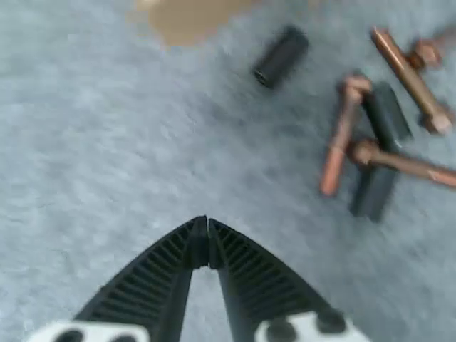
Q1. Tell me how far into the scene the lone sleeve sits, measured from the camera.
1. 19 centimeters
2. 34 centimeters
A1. 1. 19 centimeters

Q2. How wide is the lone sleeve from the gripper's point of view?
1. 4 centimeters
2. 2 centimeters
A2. 2. 2 centimeters

